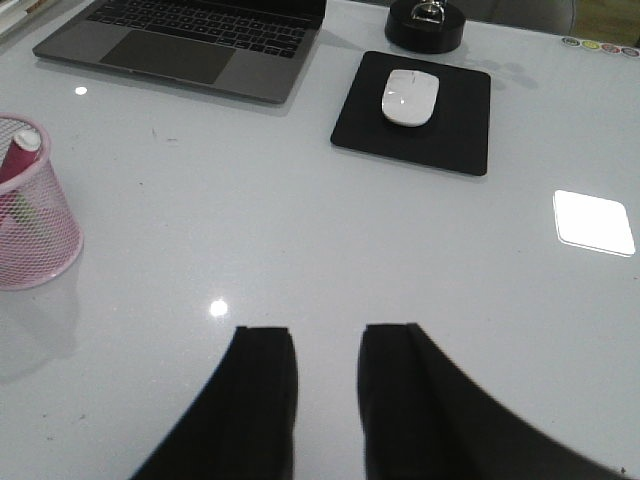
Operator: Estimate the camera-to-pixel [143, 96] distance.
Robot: about 54.6cm
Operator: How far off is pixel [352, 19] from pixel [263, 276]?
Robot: about 47.4cm
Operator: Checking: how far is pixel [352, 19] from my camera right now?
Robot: about 71.2cm
